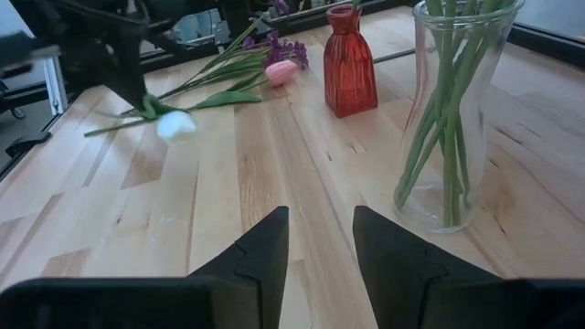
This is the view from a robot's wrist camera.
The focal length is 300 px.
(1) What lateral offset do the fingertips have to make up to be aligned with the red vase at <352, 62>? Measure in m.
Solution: 0.05 m to the right
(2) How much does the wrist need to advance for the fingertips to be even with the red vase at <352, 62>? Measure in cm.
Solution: 25 cm
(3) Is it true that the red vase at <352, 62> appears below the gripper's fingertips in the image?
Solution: no
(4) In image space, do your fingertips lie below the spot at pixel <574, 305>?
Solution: no
